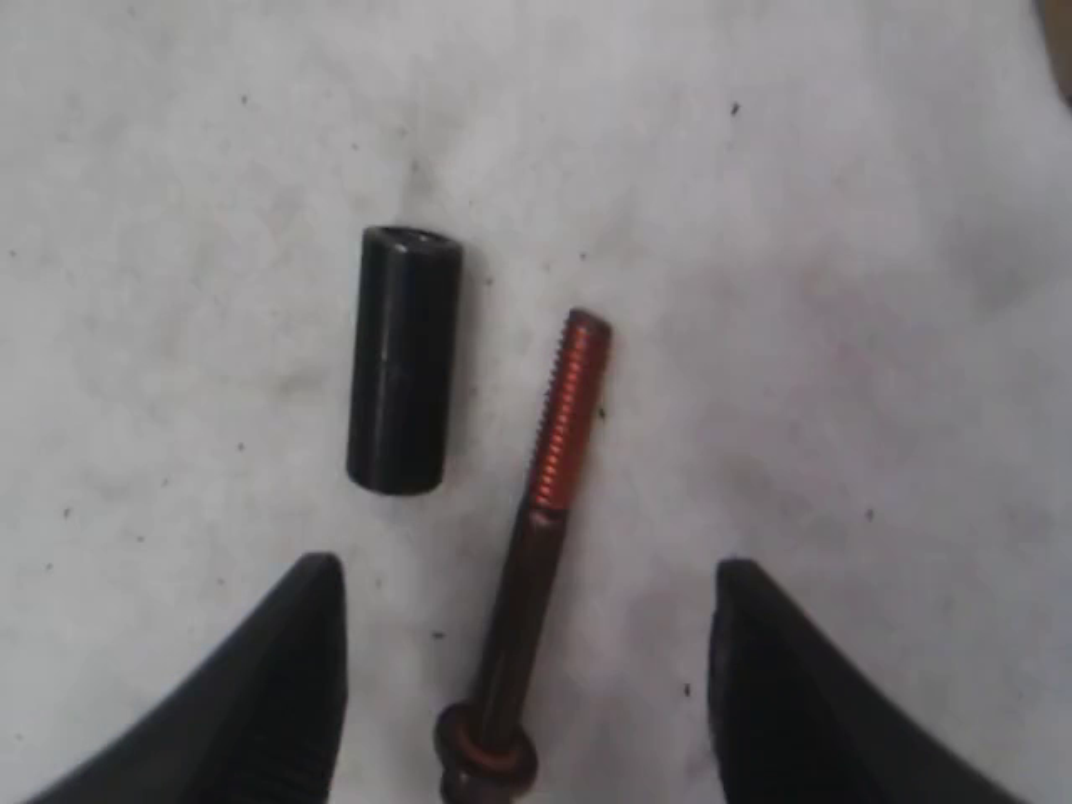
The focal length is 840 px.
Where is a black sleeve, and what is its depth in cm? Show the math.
Location: (406, 359)
Opposite edges: (394, 495), (414, 228)
Span in pixels = √((414 - 394)² + (495 - 228)²) = 268 px
Real span ≈ 4.3 cm
Distance = focal length × real span / span in pixels = 840 × 4.3 / 268 = 13.5 cm
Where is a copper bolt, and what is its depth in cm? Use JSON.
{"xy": [545, 505], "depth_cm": 14.4}
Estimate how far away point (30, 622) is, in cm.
16.3
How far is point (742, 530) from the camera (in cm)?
14.9
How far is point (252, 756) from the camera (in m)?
0.084
